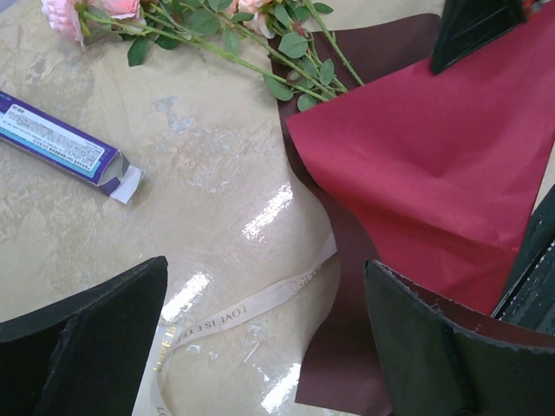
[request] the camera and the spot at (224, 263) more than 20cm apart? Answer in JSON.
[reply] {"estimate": true}
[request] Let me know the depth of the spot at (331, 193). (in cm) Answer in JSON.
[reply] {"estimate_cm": 39.6}
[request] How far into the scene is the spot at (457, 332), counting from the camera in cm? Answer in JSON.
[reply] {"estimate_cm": 7.3}
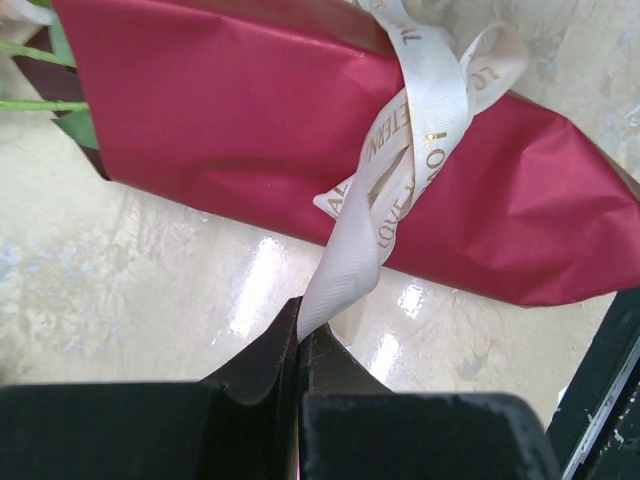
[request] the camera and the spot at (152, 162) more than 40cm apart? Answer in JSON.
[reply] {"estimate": false}
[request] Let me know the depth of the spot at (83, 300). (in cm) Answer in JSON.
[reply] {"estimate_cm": 28.3}
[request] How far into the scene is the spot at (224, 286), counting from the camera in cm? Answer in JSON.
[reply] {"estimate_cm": 27.7}
